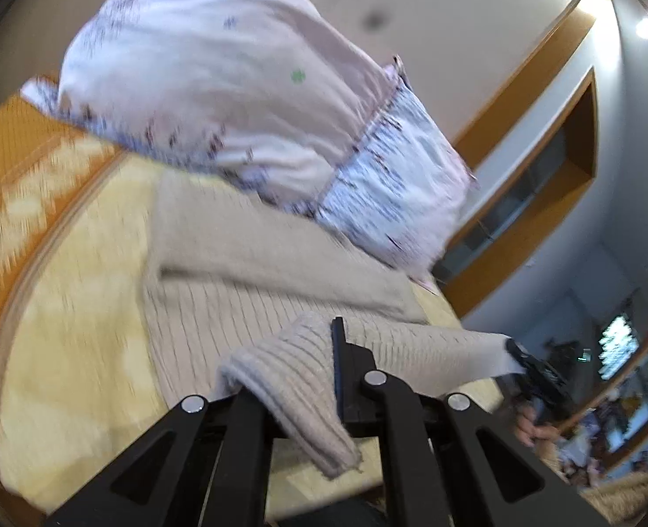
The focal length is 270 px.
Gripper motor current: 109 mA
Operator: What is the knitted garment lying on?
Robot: It is lying on a bed with a yellow and orange cover.
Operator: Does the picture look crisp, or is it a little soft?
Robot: It looks a little soft, with fine details somewhat smeared.
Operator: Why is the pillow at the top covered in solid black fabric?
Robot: It isn't black; the pillow's cover is a pale whitish-pink with bluish and dark printed patterns.
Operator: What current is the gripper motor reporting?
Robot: The gripper motor is reporting 109 mA.
Operator: The spot at (185, 284) — depth?
Robot: Roughly 210 mm from the viewpoint.
